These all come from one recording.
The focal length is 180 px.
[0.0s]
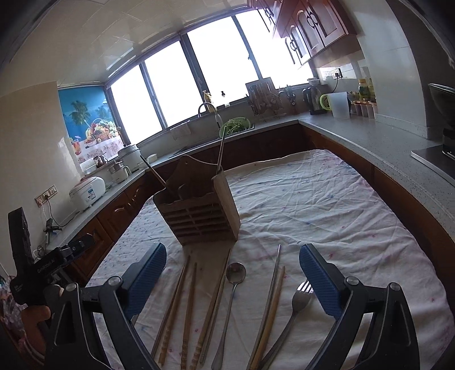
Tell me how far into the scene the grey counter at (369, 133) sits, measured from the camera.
47.9 cm.
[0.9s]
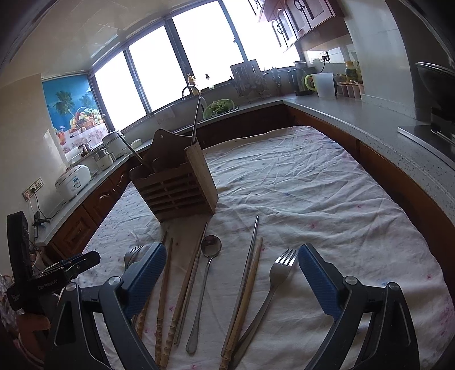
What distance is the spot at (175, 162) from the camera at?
34.7 cm.
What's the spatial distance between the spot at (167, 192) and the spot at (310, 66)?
200.3 cm.
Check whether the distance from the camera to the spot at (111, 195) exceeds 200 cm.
No.
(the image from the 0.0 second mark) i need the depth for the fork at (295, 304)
18.2 cm.
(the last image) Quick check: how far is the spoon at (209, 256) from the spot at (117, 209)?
49.1 cm.
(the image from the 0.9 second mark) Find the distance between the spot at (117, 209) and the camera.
55.1 cm.
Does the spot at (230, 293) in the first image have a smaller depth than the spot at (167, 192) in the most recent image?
Yes.
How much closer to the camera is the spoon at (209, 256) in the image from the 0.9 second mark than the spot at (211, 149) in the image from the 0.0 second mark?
111.2 cm.
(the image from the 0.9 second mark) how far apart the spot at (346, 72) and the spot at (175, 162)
120.2 cm.
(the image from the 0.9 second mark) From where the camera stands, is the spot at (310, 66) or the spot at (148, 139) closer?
The spot at (310, 66).
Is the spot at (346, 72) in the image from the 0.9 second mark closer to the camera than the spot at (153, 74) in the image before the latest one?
Yes.
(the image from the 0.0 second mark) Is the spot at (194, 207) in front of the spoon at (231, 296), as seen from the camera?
No.
